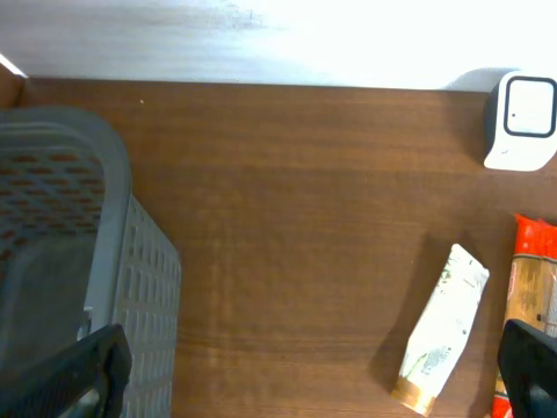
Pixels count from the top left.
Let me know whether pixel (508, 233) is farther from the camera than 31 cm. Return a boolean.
true

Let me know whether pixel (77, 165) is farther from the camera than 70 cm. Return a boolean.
false

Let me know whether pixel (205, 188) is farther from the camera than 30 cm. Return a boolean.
true

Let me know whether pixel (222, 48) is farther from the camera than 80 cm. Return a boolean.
false

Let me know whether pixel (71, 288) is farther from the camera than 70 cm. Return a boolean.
false

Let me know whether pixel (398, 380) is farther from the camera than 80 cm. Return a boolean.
false

